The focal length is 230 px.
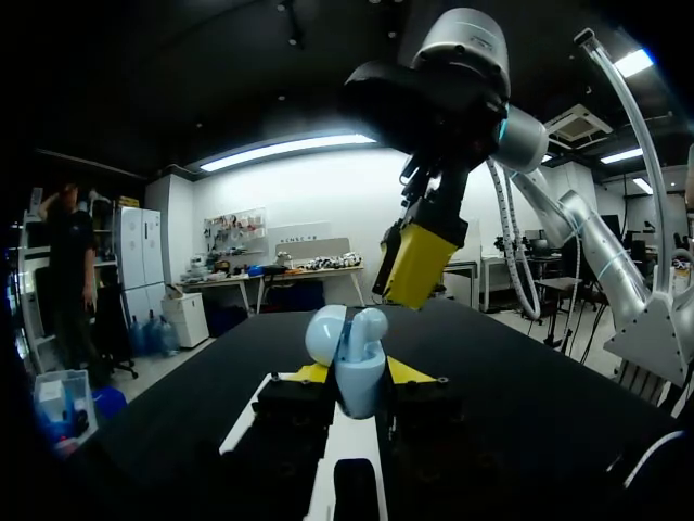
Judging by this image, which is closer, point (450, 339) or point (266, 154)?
point (450, 339)

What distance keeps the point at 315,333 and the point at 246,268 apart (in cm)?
344.9

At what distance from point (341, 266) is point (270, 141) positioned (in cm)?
196.2

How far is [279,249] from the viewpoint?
3.11 metres

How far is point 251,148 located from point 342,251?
1.97 meters

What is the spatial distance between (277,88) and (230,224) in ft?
7.01

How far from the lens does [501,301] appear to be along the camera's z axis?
3.14 m

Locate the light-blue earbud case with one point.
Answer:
(347, 364)

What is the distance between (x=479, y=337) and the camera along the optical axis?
0.41m

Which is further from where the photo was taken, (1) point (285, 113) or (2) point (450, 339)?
(1) point (285, 113)

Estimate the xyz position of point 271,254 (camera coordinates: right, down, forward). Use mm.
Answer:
(-1324, -272, 3125)

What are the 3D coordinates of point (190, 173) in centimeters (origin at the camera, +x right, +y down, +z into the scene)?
(-289.3, -167.8, 274.1)

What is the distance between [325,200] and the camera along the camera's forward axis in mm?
3123

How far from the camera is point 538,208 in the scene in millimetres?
503

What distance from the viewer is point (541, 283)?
80.8 centimetres

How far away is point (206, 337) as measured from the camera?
2379mm

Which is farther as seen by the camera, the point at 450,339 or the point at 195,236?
the point at 195,236

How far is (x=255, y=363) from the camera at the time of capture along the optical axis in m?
0.37
